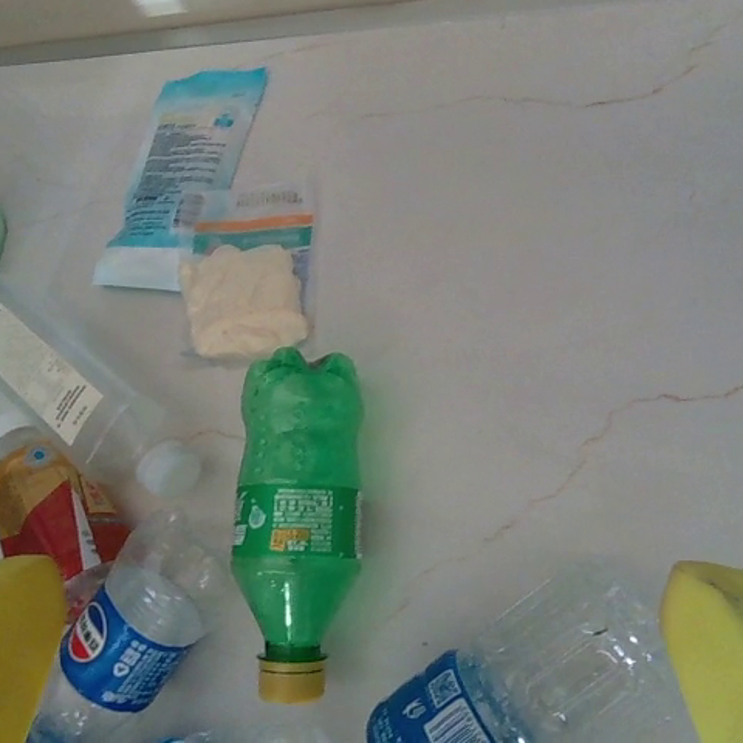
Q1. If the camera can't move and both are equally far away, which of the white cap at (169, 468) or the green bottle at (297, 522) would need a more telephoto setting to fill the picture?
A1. The white cap

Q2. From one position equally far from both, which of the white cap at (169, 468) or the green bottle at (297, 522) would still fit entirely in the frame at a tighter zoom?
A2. The white cap

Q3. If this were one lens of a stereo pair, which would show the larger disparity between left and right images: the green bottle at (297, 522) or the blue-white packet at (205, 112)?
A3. The green bottle

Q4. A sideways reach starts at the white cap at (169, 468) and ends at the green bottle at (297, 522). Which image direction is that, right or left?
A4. Right

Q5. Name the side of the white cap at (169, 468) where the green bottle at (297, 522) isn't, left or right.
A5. Left

